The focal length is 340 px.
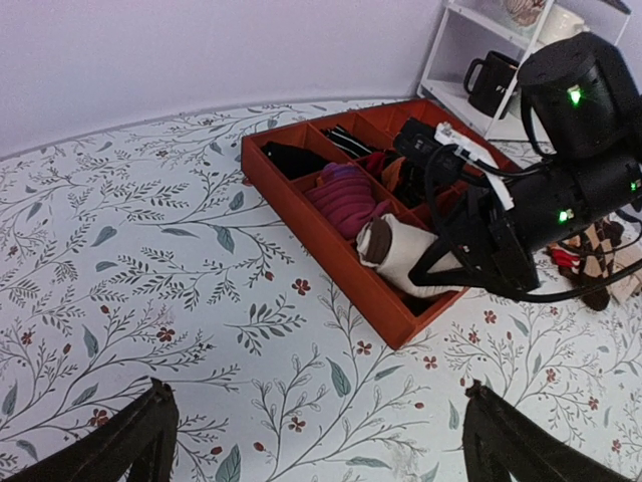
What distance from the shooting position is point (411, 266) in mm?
276

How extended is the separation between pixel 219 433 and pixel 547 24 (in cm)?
75.9

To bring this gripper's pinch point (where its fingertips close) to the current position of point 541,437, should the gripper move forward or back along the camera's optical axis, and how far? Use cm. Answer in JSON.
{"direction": "back", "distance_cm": 3.6}

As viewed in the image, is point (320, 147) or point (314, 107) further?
point (314, 107)

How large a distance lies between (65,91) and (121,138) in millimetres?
122

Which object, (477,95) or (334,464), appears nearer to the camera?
(334,464)

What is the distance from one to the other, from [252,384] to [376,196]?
214mm

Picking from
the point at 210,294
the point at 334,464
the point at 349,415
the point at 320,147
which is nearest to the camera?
the point at 334,464

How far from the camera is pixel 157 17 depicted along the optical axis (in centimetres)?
36.7

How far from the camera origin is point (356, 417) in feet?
0.79

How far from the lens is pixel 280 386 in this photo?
24.7 centimetres

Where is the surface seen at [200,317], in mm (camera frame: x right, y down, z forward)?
(-100, 69, 274)

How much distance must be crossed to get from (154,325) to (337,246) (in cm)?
17.2

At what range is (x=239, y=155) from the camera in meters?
0.42

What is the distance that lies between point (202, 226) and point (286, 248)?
0.09 meters

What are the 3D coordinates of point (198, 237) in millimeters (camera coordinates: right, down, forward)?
(-119, 1, 327)

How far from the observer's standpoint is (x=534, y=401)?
26.0 centimetres

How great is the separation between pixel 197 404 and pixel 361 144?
1.108 feet

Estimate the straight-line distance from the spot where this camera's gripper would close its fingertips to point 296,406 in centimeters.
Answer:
16.5

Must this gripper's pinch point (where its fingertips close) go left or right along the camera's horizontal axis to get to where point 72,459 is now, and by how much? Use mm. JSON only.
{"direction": "left", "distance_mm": 53}

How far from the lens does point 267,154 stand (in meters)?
0.38

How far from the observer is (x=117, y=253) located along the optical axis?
0.978 ft

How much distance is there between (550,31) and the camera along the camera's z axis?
450 millimetres

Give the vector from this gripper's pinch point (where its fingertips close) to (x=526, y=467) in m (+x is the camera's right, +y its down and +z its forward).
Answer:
(0.046, 0.000, -0.039)

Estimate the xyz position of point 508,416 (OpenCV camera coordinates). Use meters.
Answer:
(0.048, 0.046, 0.069)

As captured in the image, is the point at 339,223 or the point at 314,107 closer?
the point at 339,223

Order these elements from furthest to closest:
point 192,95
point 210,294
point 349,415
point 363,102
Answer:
point 363,102
point 192,95
point 210,294
point 349,415
